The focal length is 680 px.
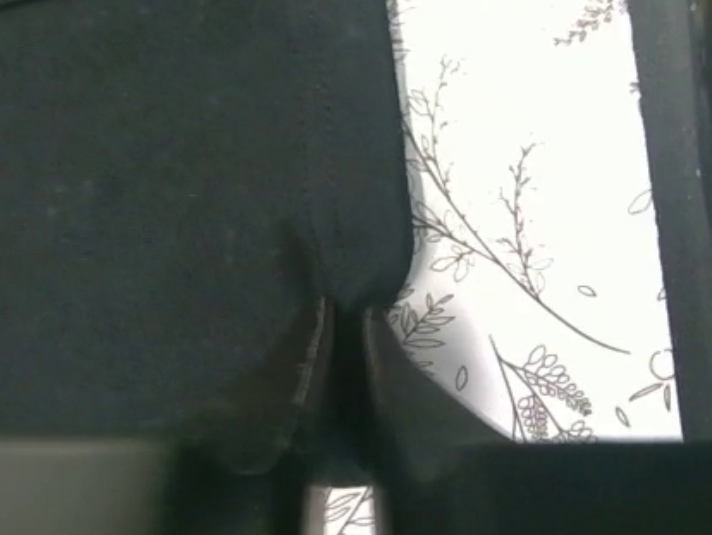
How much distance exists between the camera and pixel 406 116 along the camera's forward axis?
0.467 ft

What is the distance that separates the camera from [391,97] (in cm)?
14.0

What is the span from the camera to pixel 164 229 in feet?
0.499

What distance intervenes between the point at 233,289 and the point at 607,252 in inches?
3.25

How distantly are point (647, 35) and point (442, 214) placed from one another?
5.5 centimetres

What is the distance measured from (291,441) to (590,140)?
0.095 meters

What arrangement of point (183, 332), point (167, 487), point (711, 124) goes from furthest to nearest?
point (183, 332) > point (711, 124) > point (167, 487)

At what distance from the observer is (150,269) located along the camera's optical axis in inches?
6.09

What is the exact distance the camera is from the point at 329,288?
15.1 cm

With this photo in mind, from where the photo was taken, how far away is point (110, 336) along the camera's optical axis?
0.159 m

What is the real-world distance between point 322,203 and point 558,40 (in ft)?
0.194

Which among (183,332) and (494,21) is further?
(183,332)

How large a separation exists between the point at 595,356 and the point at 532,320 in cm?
1.6

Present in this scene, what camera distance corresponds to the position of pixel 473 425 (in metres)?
0.083

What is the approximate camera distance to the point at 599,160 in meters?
0.139

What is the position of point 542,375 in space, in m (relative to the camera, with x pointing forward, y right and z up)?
(0.151, 0.041, -0.024)

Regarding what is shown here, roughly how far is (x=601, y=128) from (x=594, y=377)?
5.4 centimetres

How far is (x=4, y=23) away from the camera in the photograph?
14.6 centimetres

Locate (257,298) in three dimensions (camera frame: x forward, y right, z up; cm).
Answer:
(15.4, -2.2, -0.7)

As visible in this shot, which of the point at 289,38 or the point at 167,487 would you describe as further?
the point at 289,38

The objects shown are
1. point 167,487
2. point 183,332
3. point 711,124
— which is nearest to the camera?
point 167,487

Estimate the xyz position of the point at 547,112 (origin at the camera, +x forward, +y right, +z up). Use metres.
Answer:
(0.139, 0.040, 0.032)
